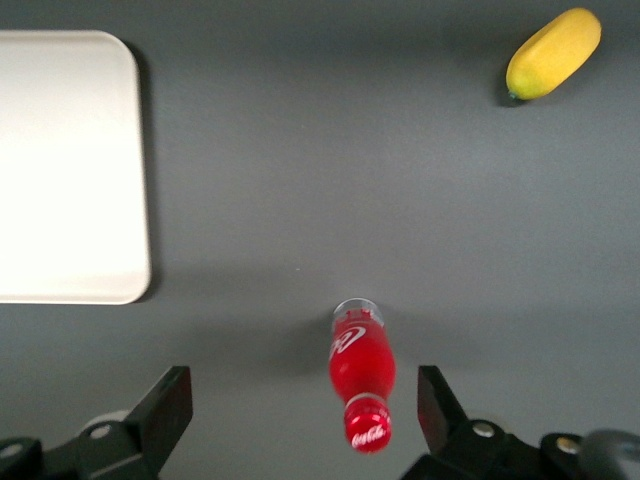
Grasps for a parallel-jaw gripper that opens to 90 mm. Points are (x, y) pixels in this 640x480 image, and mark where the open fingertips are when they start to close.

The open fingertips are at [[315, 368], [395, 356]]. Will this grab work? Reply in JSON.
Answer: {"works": false, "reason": "misses"}

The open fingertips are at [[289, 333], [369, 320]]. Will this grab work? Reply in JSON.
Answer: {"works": false, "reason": "misses"}

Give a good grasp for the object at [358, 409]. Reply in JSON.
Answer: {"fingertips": [[323, 402], [401, 388]]}

